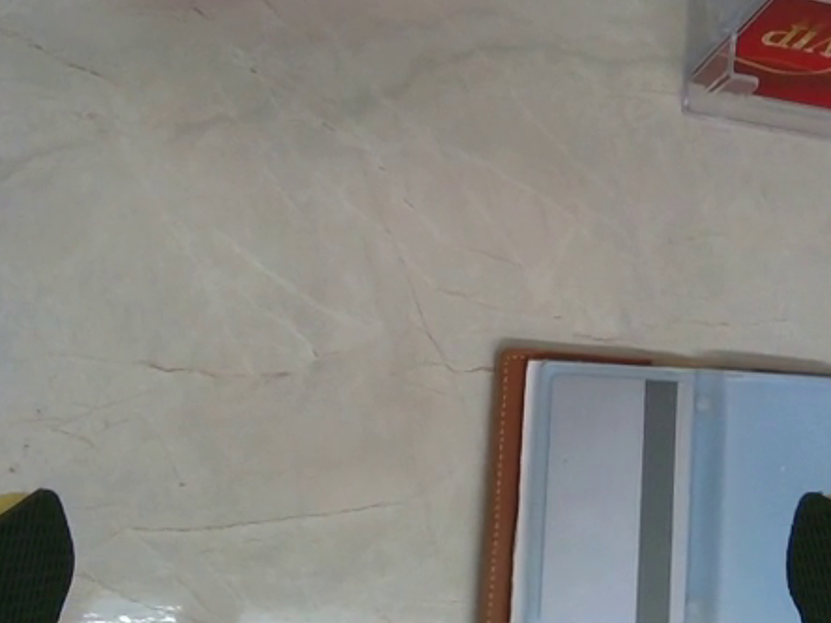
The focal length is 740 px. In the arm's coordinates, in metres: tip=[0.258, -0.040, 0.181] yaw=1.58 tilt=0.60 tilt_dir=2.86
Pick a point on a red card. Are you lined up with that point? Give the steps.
Red card: at (811, 49)
Going straight down, the gripper lands at: (332, 414)
Error right in the image ~ 0.164 m
Error up in the image ~ 0.126 m
Image right, in the arm's axes = (cos(yaw), sin(yaw)) = (cos(1.58), sin(1.58)) = (-0.009, 1.000)
Image up, in the arm's axes = (-sin(yaw), cos(yaw)) = (-1.000, -0.009)
Move = error right * image right + error up * image up = 0.164 * (-0.009, 1.000) + 0.126 * (-1.000, -0.009) = (-0.127, 0.163) m
New position = tip + move = (0.258, -0.040) + (-0.127, 0.163) = (0.131, 0.123) m
Distance to move = sqrt((-0.127)**2 + 0.163**2) = 0.207 m
Lined up (within 0.02 m)? 0.207 >= 0.02, so no
